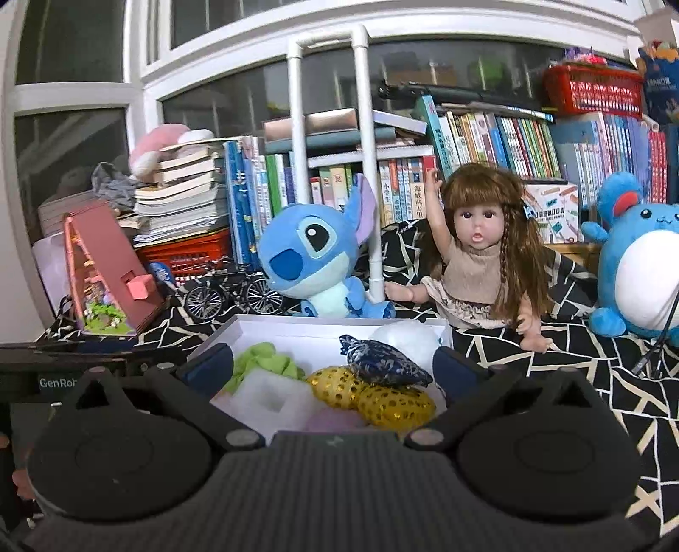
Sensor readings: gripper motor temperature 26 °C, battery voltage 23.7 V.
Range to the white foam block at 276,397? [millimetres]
241 millimetres or so.

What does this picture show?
A black gripper reaches towards an open white box of small soft items, with plush toys, a doll and rows of books behind it.

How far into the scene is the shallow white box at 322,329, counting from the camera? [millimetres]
It's roughly 409 millimetres from the lens.

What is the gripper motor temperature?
26 °C

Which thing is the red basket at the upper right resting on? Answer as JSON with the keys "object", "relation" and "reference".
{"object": "red basket", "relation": "on", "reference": "books"}

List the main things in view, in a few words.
Gripper, white box, plush toys, doll, books, model bicycle

